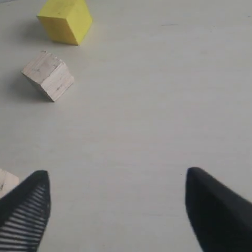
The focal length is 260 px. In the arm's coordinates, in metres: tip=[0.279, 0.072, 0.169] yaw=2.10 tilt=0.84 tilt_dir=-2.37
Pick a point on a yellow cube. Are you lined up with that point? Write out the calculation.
Yellow cube: at (65, 20)
Going straight down, the gripper lands at: (157, 220)
Gap right in the picture ≈ -0.122 m
Gap up in the picture ≈ 0.295 m
Picture right, in the arm's axes = (cos(yaw), sin(yaw)) = (cos(2.10), sin(2.10)) = (-0.505, 0.863)
Picture up, in the arm's axes = (-sin(yaw), cos(yaw)) = (-0.863, -0.505)
Move = gap right × picture right + gap up × picture up = -0.122 × (-0.505, 0.863) + 0.295 × (-0.863, -0.505) = (-0.193, -0.254) m
Goal = tip + move = (0.279, 0.072) + (-0.193, -0.254) = (0.086, -0.182) m
Distance to move = √((-0.193)² + (-0.254)²) = 0.319 m
Lined up (within 0.02 m)? 0.319 ≥ 0.02, so no
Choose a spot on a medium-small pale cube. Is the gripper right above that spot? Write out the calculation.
Medium-small pale cube: at (48, 75)
Going straight down, the gripper lands at: (157, 220)
Gap right in the picture ≈ -0.139 m
Gap up in the picture ≈ 0.192 m
Picture right, in the arm's axes = (cos(yaw), sin(yaw)) = (cos(2.10), sin(2.10)) = (-0.505, 0.863)
Picture up, in the arm's axes = (-sin(yaw), cos(yaw)) = (-0.863, -0.505)
Move = gap right × picture right + gap up × picture up = -0.139 × (-0.505, 0.863) + 0.192 × (-0.863, -0.505) = (-0.096, -0.217) m
Goal = tip + move = (0.279, 0.072) + (-0.096, -0.217) = (0.183, -0.145) m
Distance to move = √((-0.096)² + (-0.217)²) = 0.237 m
Lined up (within 0.02 m)? 0.237 ≥ 0.02, so no
